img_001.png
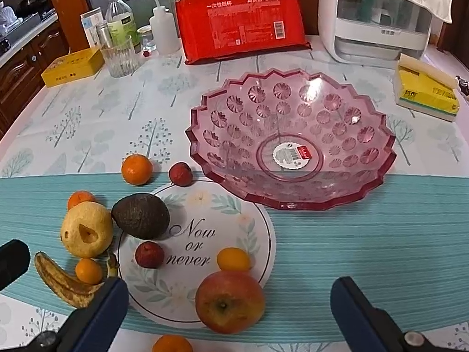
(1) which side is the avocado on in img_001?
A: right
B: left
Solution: B
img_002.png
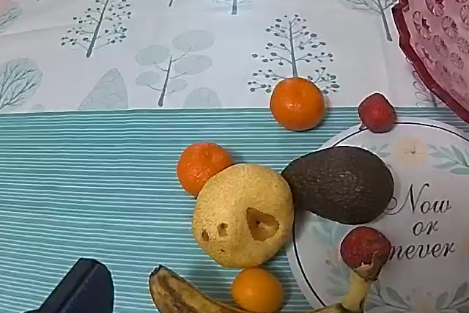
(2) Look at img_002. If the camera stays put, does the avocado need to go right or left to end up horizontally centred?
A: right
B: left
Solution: B
